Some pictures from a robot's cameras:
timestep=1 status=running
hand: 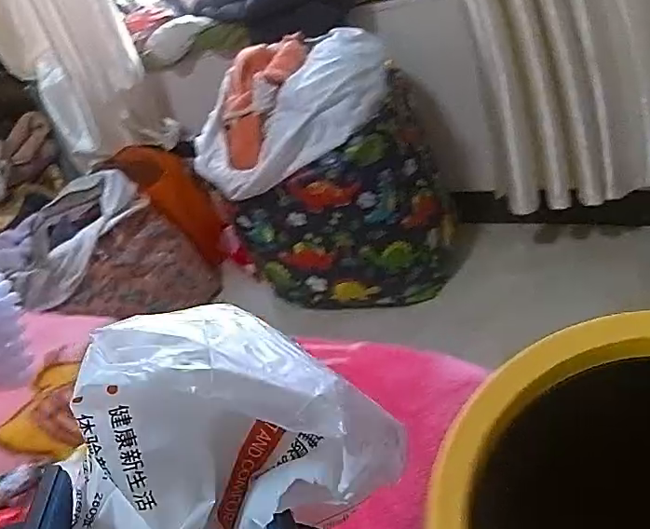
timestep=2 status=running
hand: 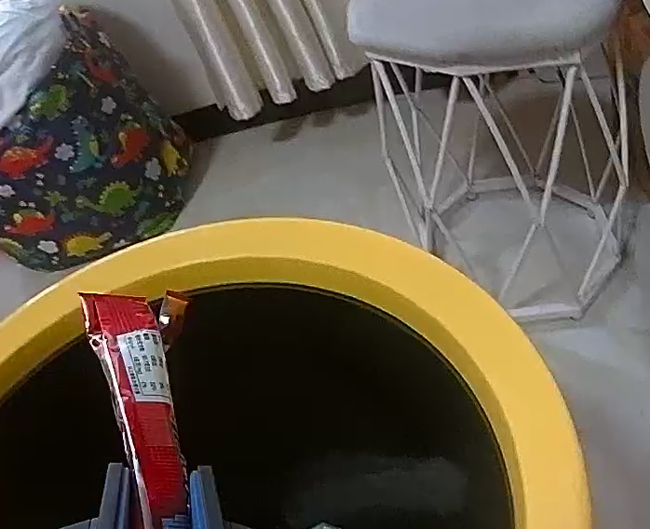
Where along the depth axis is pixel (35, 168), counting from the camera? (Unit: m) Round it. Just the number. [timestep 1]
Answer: 1.7
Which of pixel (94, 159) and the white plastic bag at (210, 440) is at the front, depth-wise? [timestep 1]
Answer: white plastic bag at (210, 440)
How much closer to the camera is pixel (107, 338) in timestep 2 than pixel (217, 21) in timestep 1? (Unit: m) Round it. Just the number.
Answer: 1.5
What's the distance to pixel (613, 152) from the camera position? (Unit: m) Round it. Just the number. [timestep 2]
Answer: 0.6
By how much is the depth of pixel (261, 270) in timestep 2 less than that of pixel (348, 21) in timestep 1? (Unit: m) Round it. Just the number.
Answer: 1.2
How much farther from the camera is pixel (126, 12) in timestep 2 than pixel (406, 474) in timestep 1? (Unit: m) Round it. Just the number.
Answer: 0.9
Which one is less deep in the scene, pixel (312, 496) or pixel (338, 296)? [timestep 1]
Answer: pixel (312, 496)
